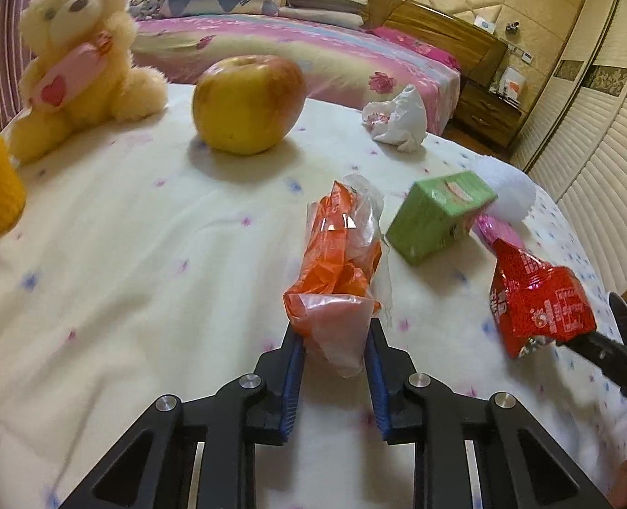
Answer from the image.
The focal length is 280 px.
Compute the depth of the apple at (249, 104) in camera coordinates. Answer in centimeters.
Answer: about 16.9 centimeters
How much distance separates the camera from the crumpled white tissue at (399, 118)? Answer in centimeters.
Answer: about 26.7 centimeters
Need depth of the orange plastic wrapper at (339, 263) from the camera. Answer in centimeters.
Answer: about 11.0 centimeters
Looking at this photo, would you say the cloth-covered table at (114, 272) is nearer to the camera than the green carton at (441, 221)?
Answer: yep
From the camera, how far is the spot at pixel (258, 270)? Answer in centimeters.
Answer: about 15.3 centimeters
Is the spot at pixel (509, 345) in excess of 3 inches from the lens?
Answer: yep
